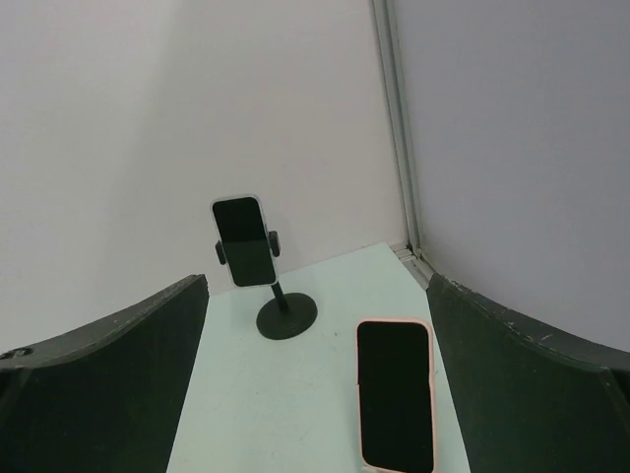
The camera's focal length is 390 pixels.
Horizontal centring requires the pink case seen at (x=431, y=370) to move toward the left.
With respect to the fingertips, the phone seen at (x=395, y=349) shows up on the right side of the frame.
